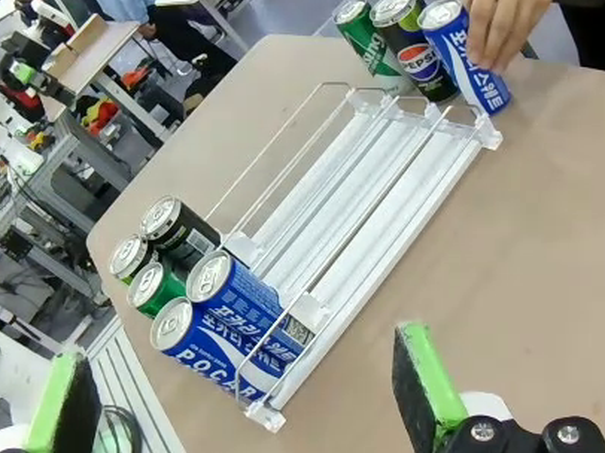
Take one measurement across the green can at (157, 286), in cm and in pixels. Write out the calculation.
True size: about 5.0 cm
Edges: (136, 308), (172, 273)
Apparent size = sqrt((172 - 136)^2 + (308 - 273)^2) = 50 px
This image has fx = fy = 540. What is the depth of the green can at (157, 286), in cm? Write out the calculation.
Depth = focal length * true size / apparent size = 540 * 5.0 / 50 = 54.0 cm
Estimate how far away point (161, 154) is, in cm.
108.7
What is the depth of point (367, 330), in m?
0.50
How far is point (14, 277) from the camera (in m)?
3.10
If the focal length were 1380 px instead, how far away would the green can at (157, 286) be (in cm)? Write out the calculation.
Depth = focal length * true size / apparent size = 1380 * 5.0 / 50 = 138.0 cm
